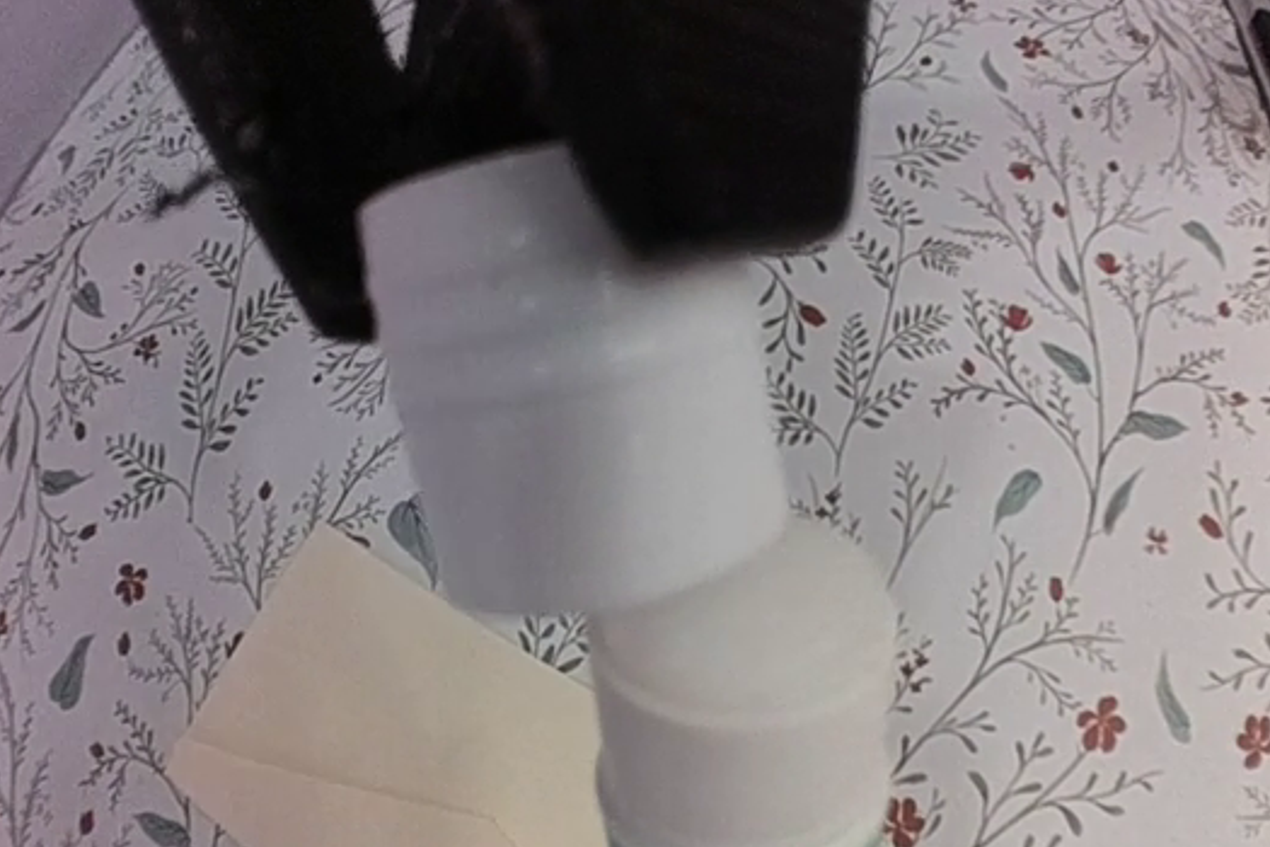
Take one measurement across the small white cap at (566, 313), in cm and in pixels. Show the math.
Physical size ≈ 2.0 cm
Opposite edges: (532, 152), (630, 606)
Size in the image = √((630 − 532)² + (606 − 152)²) = 464 px
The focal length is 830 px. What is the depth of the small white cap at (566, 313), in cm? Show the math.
Distance = focal length × physical size / size in the image = 830 × 2.0 / 464 = 3.6 cm
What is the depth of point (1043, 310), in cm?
30.4
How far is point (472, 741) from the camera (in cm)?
23.6
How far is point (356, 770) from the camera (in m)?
0.229
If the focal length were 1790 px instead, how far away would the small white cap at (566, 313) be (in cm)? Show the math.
Distance = focal length × physical size / size in the image = 1790 × 2.0 / 464 = 7.7 cm
